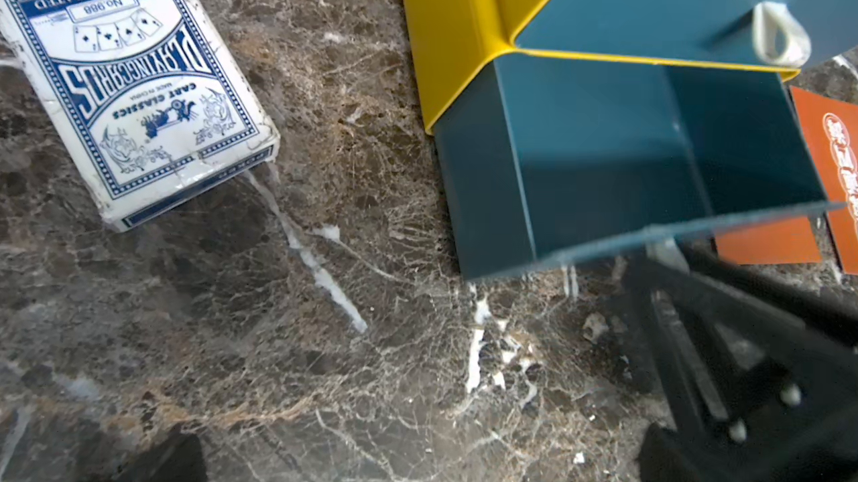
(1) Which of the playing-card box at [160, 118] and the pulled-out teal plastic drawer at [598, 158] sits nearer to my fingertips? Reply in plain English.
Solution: The playing-card box.
